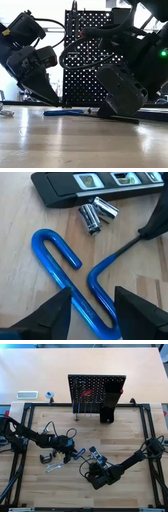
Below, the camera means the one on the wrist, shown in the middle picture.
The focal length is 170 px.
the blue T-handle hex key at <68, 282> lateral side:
Left.
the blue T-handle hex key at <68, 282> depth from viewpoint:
5 in.
